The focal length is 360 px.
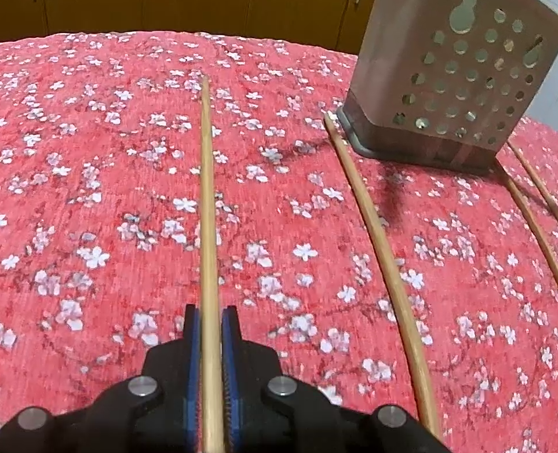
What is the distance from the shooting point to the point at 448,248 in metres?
0.188

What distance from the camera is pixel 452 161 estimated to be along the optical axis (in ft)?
0.788

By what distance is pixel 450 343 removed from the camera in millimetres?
148

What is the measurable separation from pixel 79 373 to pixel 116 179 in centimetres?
10.0

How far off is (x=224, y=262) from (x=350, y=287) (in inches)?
2.25

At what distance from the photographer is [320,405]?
0.234 ft

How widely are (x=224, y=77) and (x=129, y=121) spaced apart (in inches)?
3.53

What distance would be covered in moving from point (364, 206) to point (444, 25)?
112 millimetres

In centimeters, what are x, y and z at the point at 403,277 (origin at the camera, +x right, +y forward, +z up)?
(6.2, 16.7, -2.4)

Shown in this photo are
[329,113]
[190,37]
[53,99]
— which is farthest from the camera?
[190,37]

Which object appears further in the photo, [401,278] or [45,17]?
[45,17]

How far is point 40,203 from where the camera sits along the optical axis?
143 millimetres

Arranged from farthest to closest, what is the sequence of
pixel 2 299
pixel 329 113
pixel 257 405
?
pixel 329 113
pixel 2 299
pixel 257 405

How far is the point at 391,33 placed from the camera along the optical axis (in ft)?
0.571

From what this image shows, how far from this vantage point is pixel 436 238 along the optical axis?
191 mm

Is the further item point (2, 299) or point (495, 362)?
point (495, 362)

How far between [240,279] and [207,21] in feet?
4.250

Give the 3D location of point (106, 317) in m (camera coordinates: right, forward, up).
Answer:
(-0.064, 0.119, -0.035)

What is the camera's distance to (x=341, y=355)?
13.4cm

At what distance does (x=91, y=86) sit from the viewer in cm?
21.7

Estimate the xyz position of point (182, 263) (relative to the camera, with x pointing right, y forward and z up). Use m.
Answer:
(-0.040, 0.143, -0.016)

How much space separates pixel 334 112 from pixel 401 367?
0.606ft
